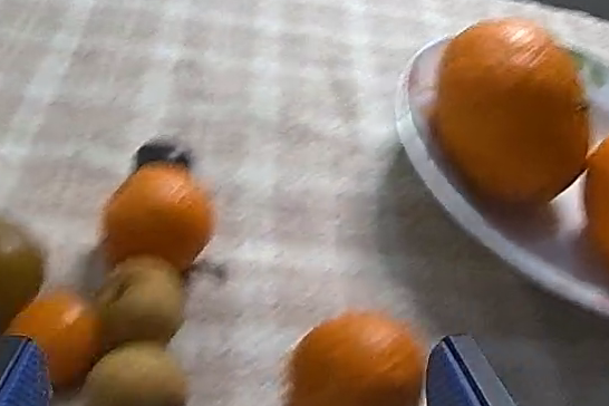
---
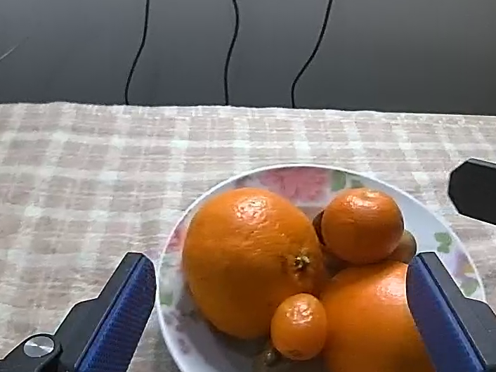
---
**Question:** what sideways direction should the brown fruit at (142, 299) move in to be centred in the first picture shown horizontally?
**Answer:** Right

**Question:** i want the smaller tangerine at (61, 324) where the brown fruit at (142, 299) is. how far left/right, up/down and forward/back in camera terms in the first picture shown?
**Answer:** 22 millimeters right, 7 millimeters up, 5 millimeters forward

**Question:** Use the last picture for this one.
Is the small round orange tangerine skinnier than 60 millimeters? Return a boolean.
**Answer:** True

